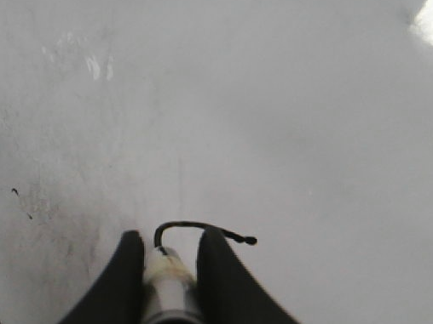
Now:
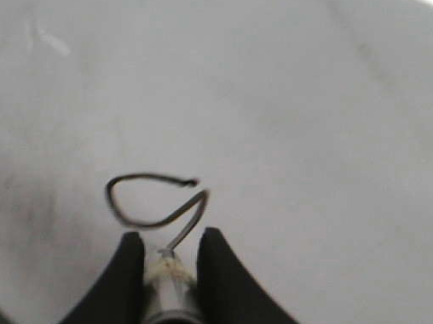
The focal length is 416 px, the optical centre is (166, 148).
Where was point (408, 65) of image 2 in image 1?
out of view
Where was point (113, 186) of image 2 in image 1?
[164, 231]
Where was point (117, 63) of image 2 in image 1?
[189, 101]
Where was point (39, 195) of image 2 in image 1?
[84, 229]
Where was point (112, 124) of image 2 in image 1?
[174, 164]
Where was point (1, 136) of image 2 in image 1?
[54, 161]
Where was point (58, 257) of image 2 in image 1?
hidden
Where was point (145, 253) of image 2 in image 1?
on the gripper
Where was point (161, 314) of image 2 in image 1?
on the gripper
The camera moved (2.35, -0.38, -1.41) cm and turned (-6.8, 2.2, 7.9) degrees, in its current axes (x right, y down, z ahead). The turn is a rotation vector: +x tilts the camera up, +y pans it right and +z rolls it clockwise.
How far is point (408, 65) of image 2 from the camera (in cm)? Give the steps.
Same point in image 1: out of view, so can't triangulate
Estimated depth: about 17.2 cm
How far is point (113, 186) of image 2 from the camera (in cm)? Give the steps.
Same point in image 1: (164, 231)
Lens distortion: small
Without the rotation = (164, 231) rotated by (6.8, -2.2, -7.9) degrees = (156, 181)
Disparity in x = 156 - 113 = 43 px
Pixels from centre = 156 - 166 = -10 px
Depth = (focal length * move right - pixels from centre * move ahead) / disparity = (416 * 2.35 - (-10) * (-1.41)) / 43 = (977.6 - 14.1) / 43 = 963.5 / 43 = 22.4 cm
